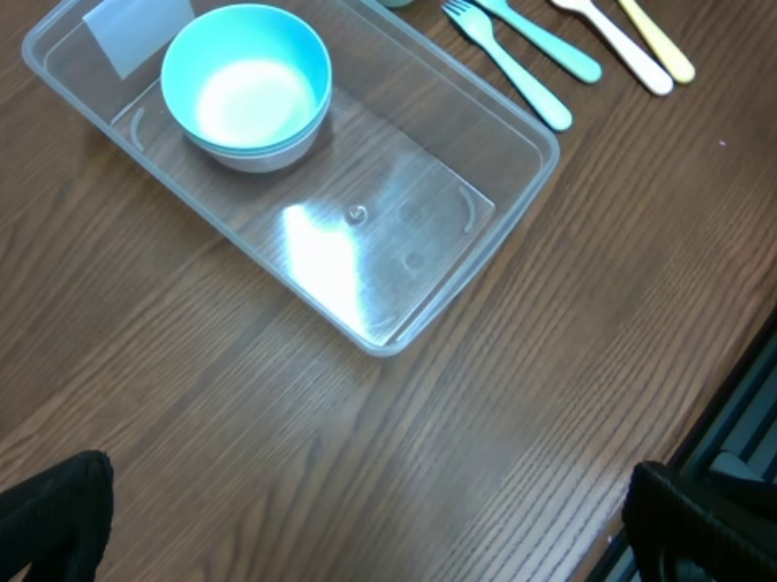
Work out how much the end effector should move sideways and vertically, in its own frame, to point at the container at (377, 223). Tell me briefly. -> Move the gripper 0.006 m right and 0.063 m down.
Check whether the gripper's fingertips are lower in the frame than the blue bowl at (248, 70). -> Yes.
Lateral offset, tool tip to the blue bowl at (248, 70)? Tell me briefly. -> Around 0.099 m left.
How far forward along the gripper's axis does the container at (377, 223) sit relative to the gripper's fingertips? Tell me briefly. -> Looks like 0.329 m.
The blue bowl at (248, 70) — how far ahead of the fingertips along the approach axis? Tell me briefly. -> About 0.388 m, forward only.
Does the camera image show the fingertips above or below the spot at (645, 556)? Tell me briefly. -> In the camera image, the fingertips are above the spot at (645, 556).
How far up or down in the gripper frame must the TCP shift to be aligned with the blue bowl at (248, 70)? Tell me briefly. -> Offset is 0.047 m up.
